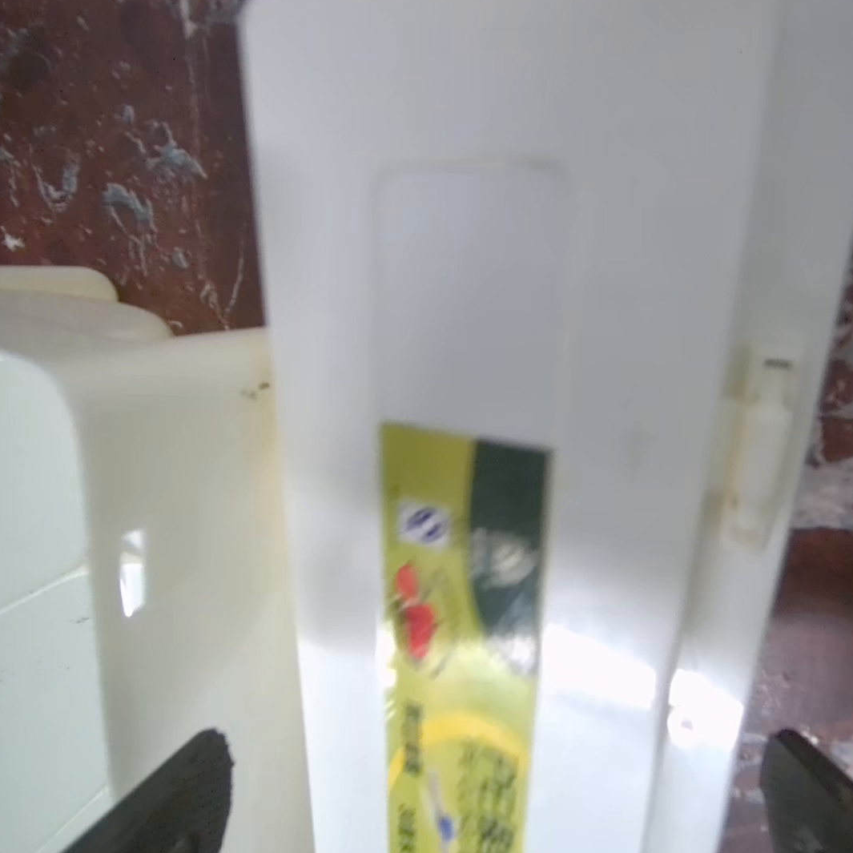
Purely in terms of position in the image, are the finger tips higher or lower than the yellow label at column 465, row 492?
lower
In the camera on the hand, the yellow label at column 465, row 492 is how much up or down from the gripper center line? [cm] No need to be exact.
4 cm up
